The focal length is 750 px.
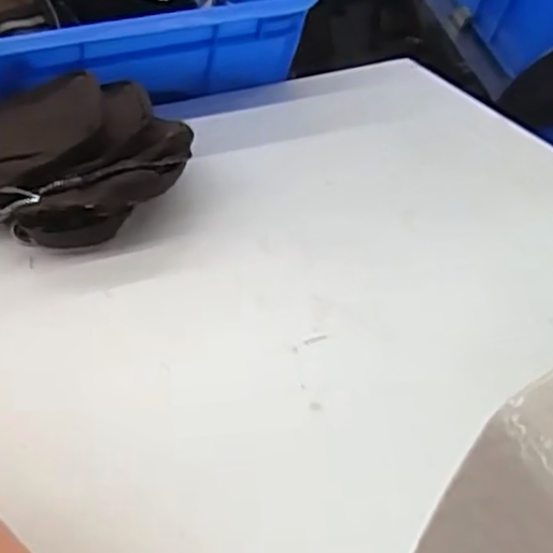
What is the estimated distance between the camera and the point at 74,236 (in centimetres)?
44.6

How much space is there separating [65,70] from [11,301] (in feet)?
0.71

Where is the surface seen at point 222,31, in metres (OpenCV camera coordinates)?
(-0.043, -0.198, 0.587)

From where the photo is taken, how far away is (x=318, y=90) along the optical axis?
0.66 metres

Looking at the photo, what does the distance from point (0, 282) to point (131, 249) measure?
0.270 ft

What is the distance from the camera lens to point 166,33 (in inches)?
22.71

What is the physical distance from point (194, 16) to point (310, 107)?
0.13 metres

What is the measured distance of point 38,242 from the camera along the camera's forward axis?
0.45 metres

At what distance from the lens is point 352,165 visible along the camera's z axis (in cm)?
52.8

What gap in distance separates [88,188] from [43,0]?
0.24 metres

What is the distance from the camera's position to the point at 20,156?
46.2 cm

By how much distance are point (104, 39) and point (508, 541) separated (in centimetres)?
54.3

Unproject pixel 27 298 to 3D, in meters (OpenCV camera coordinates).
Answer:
(-0.145, 0.013, 0.421)

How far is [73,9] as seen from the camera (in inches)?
23.39

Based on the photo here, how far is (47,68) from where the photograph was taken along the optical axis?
0.54 meters

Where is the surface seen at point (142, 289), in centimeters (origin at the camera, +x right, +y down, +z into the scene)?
(-7.7, 0.7, 42.6)

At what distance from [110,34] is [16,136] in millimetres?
126

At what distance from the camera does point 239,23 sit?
1.913ft
